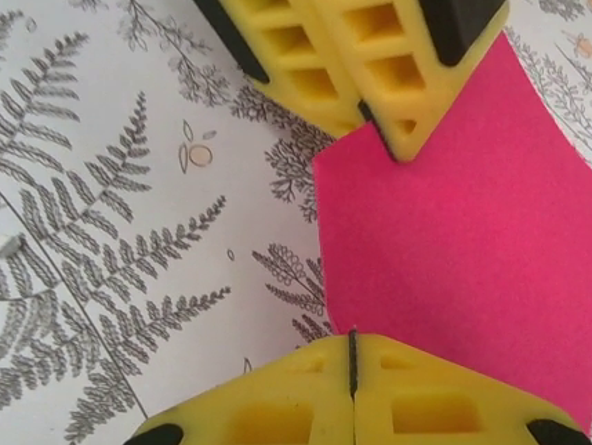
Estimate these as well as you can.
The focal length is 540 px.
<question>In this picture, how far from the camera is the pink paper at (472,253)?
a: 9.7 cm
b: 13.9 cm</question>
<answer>b</answer>
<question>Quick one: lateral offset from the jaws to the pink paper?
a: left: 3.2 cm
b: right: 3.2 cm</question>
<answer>b</answer>
